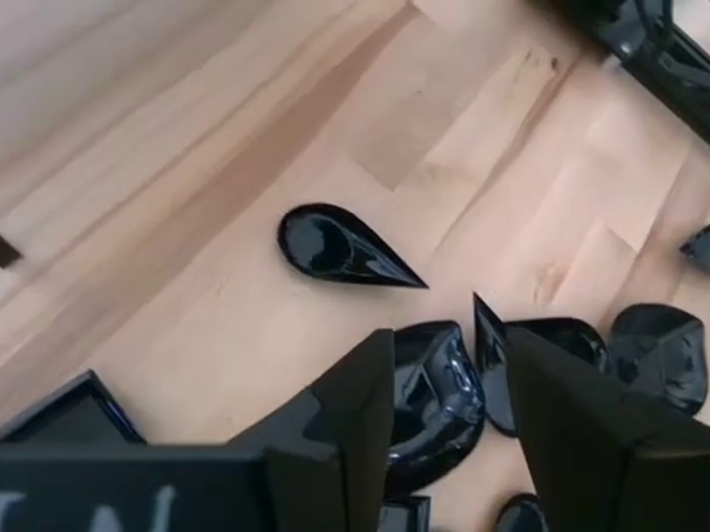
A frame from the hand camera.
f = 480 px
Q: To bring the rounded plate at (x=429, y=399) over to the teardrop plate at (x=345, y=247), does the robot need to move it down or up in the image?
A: Up.
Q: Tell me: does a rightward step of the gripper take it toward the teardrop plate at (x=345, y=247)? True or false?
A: False.
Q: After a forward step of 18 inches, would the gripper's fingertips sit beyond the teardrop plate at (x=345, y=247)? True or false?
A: True.
